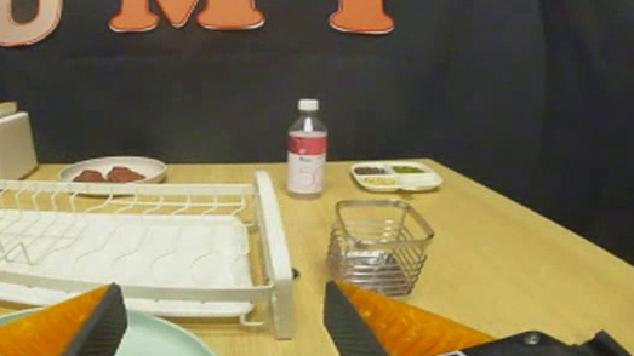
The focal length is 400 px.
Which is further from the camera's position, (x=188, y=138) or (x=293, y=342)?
(x=188, y=138)

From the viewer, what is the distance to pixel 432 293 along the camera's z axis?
381mm

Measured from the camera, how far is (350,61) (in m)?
0.819

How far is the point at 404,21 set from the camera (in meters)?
0.814

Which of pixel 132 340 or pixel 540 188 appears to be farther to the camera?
pixel 540 188

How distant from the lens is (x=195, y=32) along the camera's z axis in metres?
0.740

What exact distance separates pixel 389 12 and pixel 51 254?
823mm

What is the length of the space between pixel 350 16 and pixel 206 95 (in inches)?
14.53

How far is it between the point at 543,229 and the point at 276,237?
1.520 feet

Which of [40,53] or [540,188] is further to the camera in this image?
[540,188]

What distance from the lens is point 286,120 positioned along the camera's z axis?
0.833 metres

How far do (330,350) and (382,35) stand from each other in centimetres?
74.0

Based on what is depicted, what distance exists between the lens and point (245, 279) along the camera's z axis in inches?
14.81

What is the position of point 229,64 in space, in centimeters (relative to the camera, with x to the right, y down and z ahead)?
(-17.3, -26.9, 77.4)

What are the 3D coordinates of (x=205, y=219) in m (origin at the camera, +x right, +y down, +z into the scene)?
(-0.143, 0.064, 0.501)

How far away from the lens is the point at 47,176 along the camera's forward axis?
648 mm

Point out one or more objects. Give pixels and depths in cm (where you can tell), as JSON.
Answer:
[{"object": "bottle", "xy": [307, 149], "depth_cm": 59.5}, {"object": "small tray", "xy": [395, 176], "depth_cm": 72.6}, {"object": "table", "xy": [517, 274], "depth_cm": 41.6}, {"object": "dish", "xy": [112, 170], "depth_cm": 66.1}, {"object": "rack", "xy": [86, 248], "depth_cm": 38.9}, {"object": "wire basket", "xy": [380, 245]}]

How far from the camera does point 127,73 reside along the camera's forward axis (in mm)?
740
